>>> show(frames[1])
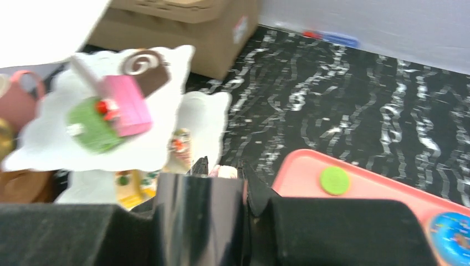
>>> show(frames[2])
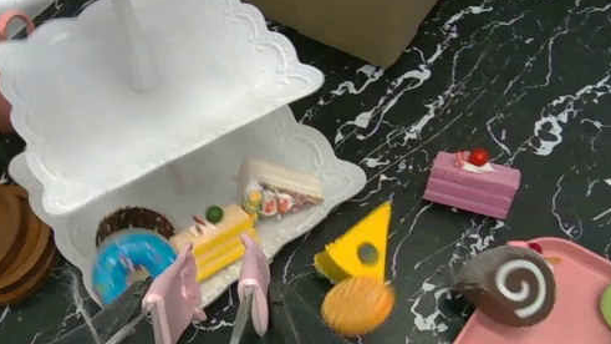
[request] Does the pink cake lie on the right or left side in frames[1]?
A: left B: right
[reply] A
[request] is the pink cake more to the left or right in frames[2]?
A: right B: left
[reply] A
